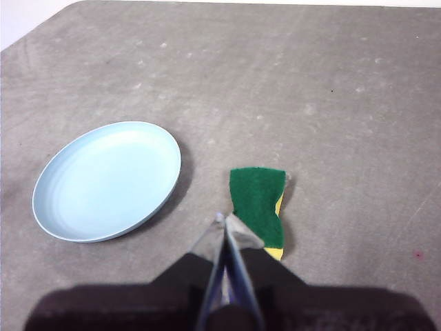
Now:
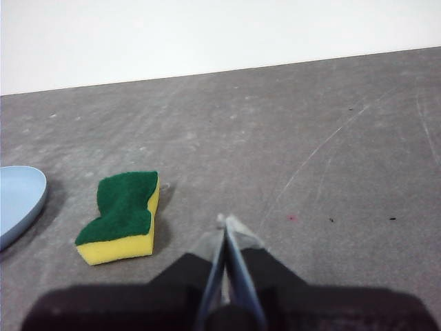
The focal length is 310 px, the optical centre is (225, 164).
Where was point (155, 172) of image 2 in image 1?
[283, 172]
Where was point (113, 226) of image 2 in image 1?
hidden
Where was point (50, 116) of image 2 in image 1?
[161, 46]
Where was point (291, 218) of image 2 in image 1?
[419, 255]
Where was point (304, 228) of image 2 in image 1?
[431, 272]
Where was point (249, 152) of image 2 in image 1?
[376, 152]
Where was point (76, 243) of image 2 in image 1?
hidden
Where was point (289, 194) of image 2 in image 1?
[419, 223]
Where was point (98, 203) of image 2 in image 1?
[231, 195]
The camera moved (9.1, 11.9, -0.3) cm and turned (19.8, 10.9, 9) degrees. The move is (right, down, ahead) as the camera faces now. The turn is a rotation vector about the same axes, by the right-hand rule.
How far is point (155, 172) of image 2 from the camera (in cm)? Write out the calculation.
In image 1: (283, 172)
Lens distortion: small
With the camera's turn undone = (283, 172) rotated by (-19.8, -10.9, -9) degrees = (234, 278)
Parallax in y = 278 - 172 = 106 px
Pixels from centre = 278 - 164 = 114 px
Depth = (focal length * move down - pixels from centre * move ahead) / parallax = (310 * 11.9 - 114 * (-0.3)) / 106 = (3689 - (-34.2)) / 106 = 3723.2 / 106 = 35.1 cm
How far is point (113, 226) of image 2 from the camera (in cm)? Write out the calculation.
In image 1: hidden, so can't triangulate
Depth: about 28.1 cm
